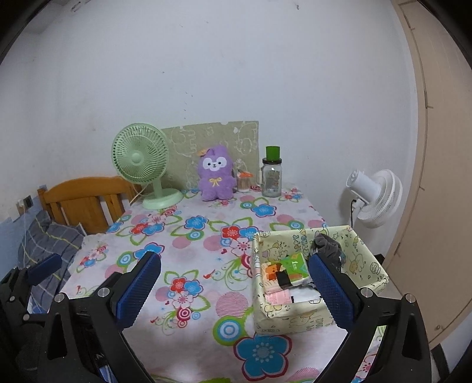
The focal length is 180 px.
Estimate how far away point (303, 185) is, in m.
0.805
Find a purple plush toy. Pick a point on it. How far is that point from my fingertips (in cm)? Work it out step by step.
Where the fingertips would meet: pixel (236, 252), depth ≈ 12.9 cm
Purple plush toy: pixel (217, 182), depth ≈ 65.2 cm
Forward = object depth - fingertip depth = 65.2 - 12.9 = 52.3 cm
Right of the fingertips ≈ -6.3 cm
Down from the fingertips ≈ -10.6 cm
Straight-line distance = √(forward² + right² + down²) = √(52.3² + (-6.3)² + (-10.6)²) = 53.7 cm
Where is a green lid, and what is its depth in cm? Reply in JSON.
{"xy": [273, 152], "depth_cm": 60.9}
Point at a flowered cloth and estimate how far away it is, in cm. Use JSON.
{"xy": [192, 331], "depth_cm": 23.0}
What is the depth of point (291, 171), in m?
0.777
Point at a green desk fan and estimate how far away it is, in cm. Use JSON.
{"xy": [140, 149], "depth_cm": 50.0}
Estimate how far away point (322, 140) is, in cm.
71.6
